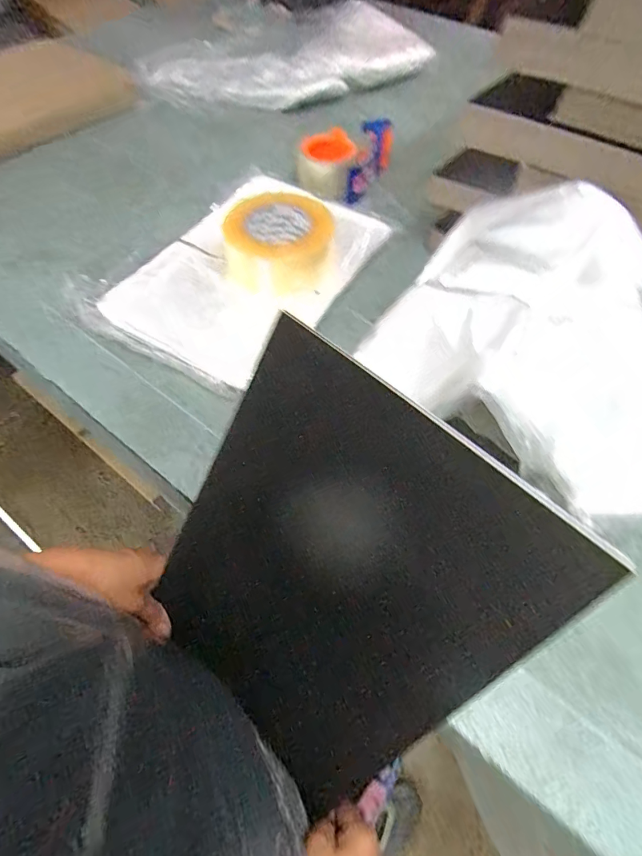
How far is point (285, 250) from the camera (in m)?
0.499
